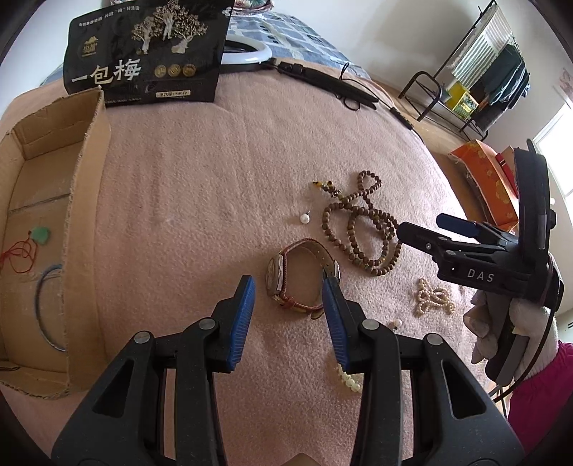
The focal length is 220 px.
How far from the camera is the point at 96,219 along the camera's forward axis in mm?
140

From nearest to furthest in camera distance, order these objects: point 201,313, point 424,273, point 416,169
1. point 201,313
2. point 424,273
3. point 416,169

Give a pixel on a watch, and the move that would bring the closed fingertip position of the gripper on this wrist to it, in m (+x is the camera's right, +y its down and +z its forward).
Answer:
(299, 277), offset (0.010, 0.008, 0.049)

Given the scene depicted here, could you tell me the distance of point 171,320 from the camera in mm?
132

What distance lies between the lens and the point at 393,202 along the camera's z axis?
0.867 ft

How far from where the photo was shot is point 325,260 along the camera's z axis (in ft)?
0.60

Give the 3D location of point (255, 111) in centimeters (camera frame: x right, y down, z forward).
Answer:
(-4.2, -15.2, 26.5)

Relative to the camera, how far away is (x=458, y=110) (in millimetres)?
1394

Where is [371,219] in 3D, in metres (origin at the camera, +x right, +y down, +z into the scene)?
(0.096, -0.007, 0.236)

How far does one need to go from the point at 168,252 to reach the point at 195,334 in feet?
0.35

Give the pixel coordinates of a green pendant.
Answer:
[40, 235]

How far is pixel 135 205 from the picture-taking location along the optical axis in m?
0.16

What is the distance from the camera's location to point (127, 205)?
0.16 m

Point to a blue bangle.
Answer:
(43, 308)

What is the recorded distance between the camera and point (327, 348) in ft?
0.52

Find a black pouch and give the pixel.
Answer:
(147,53)

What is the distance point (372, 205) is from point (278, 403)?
216mm

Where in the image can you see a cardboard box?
[83, 200]

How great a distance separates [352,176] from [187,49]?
26.1cm

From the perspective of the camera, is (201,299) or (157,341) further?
(201,299)

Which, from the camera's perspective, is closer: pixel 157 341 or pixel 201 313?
pixel 157 341

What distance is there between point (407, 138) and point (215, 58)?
0.39 meters
